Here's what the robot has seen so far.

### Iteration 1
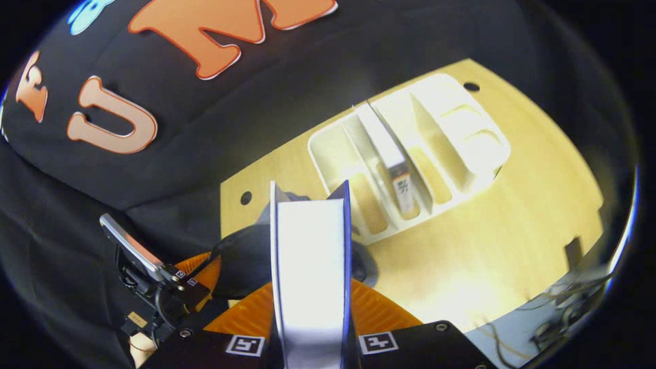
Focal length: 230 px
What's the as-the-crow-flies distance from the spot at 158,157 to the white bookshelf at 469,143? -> I'd say 34.0in.

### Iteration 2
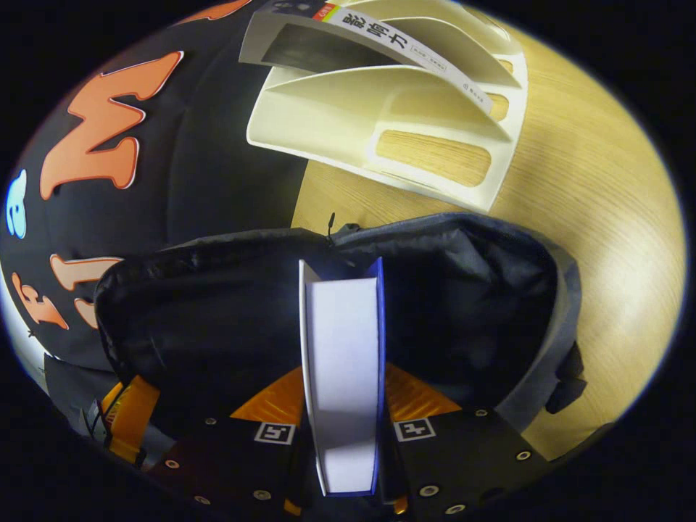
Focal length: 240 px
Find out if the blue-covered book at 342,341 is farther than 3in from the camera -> Yes
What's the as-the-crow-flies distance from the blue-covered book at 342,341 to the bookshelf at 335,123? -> I'd say 12.0in.
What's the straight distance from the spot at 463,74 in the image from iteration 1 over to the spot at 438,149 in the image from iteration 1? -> roughly 15.8in
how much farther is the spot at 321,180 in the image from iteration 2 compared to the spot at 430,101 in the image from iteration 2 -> 10.5in more distance.
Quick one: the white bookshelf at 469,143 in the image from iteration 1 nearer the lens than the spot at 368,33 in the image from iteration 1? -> Yes
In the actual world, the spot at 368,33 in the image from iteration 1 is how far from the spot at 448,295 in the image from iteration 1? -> About 27.4in apart.
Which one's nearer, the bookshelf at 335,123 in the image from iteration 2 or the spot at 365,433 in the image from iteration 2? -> The spot at 365,433 in the image from iteration 2 is the nearer one.
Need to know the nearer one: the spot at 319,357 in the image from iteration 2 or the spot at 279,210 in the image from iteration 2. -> That would be the spot at 319,357 in the image from iteration 2.
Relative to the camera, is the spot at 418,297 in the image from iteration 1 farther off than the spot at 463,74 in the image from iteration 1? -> No
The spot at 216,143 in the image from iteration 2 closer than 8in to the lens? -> No
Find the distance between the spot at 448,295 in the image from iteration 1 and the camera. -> Around 13.8in.
